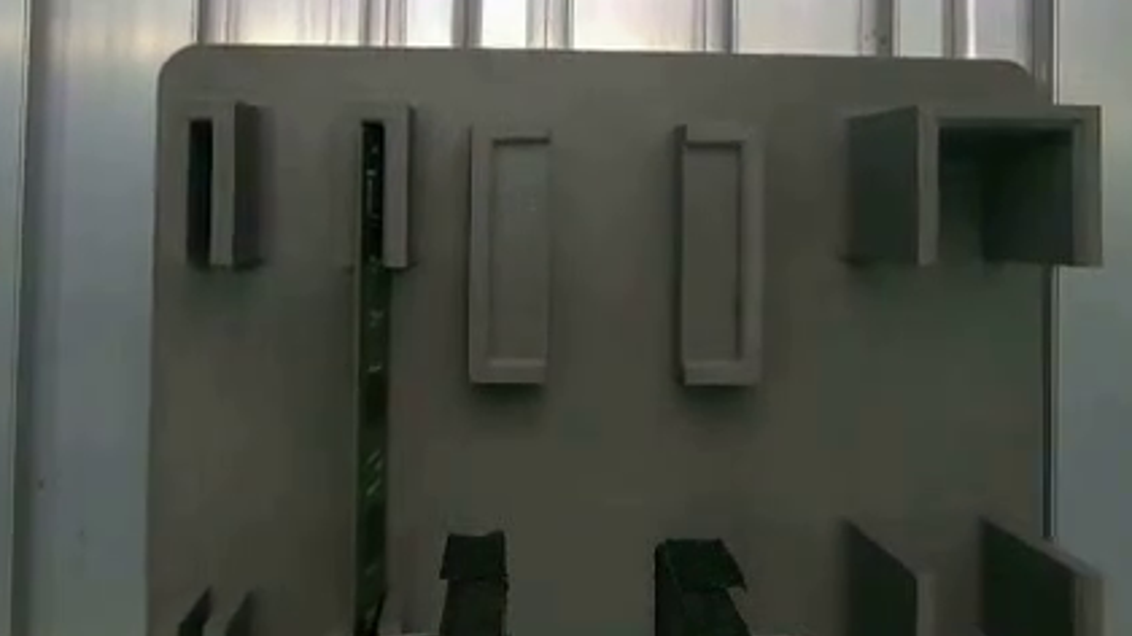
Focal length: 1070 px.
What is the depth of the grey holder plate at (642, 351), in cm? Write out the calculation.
Actual span ≈ 20.7 cm
Edge pixels: (155, 412), (1044, 432)
Span in the image = √((1044 − 155)² + (432 − 412)²) = 889 px
Distance = focal length × actual span ÷ span in the image = 1070 × 20.7 ÷ 889 = 24.9 cm
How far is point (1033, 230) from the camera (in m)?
0.23
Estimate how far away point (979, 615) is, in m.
0.24
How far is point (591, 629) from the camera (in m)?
0.24
